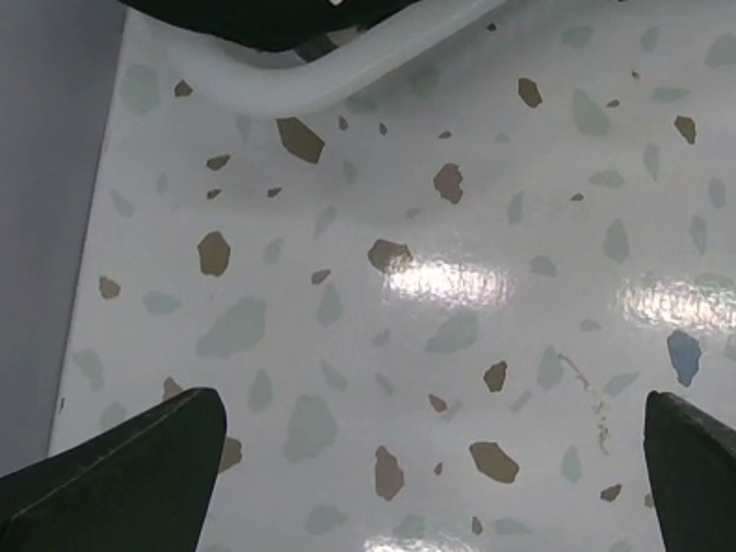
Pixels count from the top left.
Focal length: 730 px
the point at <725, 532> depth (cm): 9.6
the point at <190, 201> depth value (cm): 32.5
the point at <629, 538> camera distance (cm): 26.5
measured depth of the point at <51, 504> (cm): 9.2
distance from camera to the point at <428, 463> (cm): 28.7
